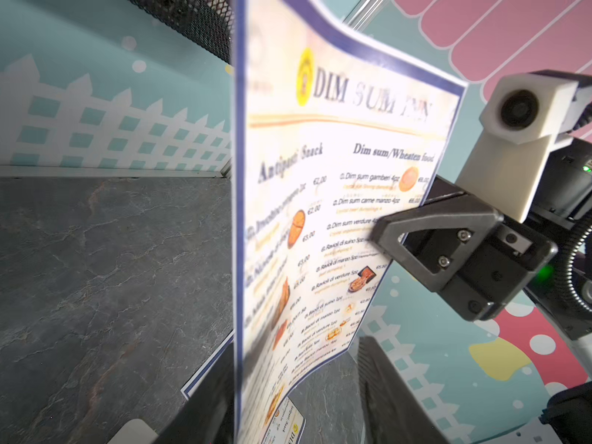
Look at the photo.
(1) Is there a menu in this image?
Solution: yep
(2) From this vantage point, how far off is the surface at <70, 216>?
Solution: 14.9 inches
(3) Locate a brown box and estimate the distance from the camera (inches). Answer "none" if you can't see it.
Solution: none
(4) Can you tell how far the surface at <509, 22> is from the camera?
Solution: 20.6 inches
